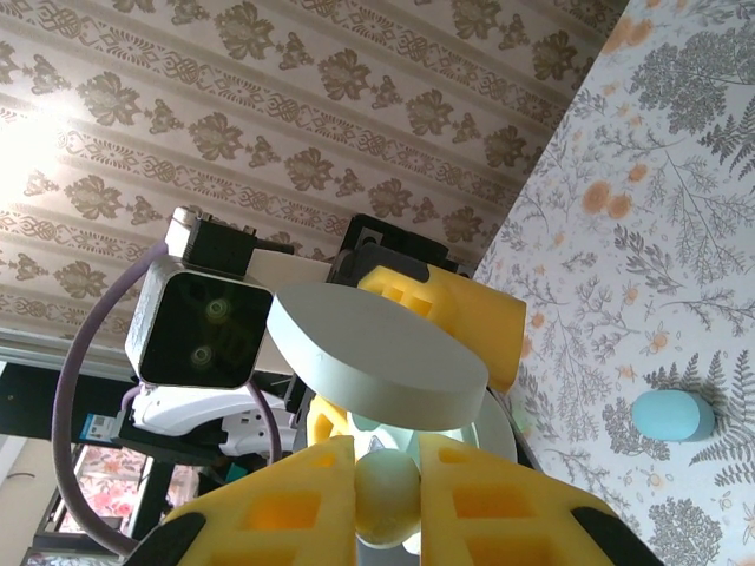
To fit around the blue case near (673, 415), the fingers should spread 4 centimetres.
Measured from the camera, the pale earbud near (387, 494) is 8 centimetres away.
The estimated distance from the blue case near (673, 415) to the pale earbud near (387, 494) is 38 centimetres.
